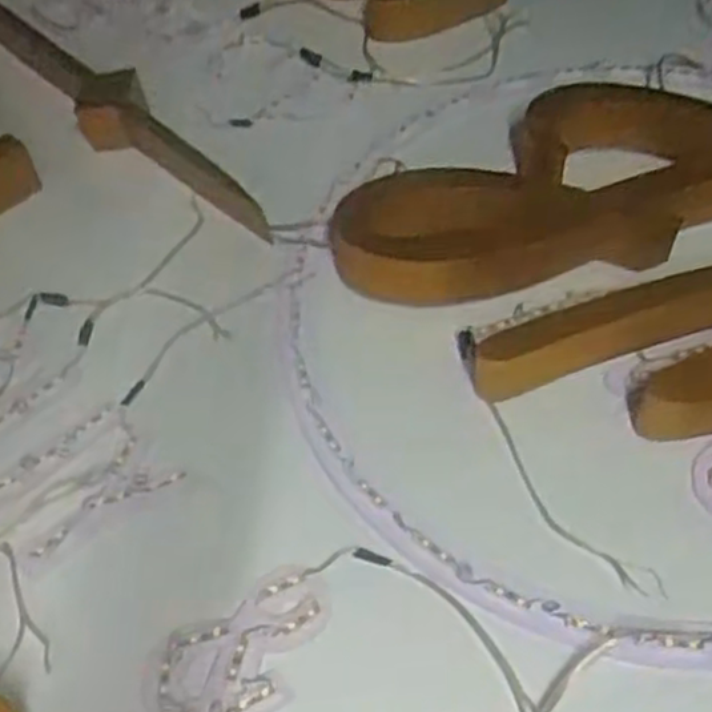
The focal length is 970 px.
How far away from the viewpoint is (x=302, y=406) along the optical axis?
0.61 m

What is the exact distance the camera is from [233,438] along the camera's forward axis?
0.60 metres

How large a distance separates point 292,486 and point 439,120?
34.8cm

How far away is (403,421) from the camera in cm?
60.9

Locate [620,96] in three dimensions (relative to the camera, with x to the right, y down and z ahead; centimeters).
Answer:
(19.4, -19.0, 71.9)

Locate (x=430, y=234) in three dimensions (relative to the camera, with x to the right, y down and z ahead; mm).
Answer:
(48, -78, 633)

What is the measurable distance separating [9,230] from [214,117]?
19.1cm

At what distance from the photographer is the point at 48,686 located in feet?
1.64

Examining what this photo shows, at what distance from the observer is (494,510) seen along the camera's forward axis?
571mm

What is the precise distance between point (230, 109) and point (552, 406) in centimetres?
37.9

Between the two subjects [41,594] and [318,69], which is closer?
[41,594]

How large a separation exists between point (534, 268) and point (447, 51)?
0.875 ft

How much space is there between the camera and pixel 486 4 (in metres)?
0.86

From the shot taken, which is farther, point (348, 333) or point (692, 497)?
point (348, 333)

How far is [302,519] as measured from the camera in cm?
55.8

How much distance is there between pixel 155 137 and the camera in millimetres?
750

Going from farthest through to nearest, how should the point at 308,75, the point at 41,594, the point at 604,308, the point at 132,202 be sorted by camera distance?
the point at 308,75 > the point at 132,202 > the point at 604,308 > the point at 41,594

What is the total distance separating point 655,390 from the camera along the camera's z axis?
0.58 metres

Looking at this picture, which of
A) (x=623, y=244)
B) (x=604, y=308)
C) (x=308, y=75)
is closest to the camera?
(x=604, y=308)

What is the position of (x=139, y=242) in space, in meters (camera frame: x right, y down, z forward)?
(-0.154, -0.080, 0.704)

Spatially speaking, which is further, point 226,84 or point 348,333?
point 226,84

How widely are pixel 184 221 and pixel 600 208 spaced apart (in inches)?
11.57

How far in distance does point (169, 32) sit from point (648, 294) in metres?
0.48
